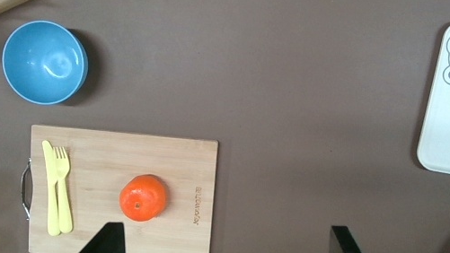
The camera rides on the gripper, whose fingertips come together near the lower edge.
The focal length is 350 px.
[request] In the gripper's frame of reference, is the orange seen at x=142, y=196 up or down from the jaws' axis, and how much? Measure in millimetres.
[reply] Move 107 mm down.
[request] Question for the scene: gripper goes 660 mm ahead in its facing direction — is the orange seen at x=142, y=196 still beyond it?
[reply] no
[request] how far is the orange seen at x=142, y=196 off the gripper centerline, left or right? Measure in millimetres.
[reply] My estimate is 164 mm to the left.
